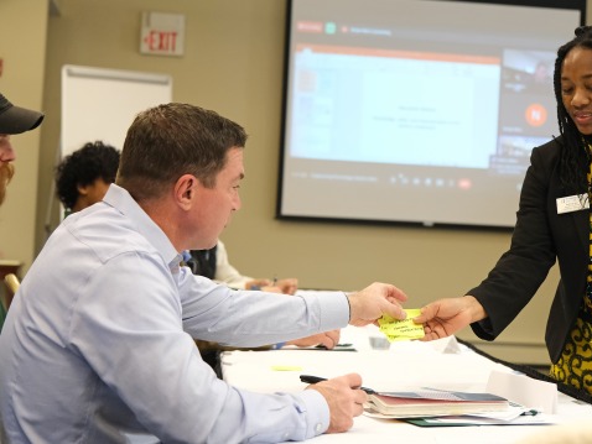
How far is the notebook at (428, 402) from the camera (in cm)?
186.6
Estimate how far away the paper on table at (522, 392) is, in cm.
201.0
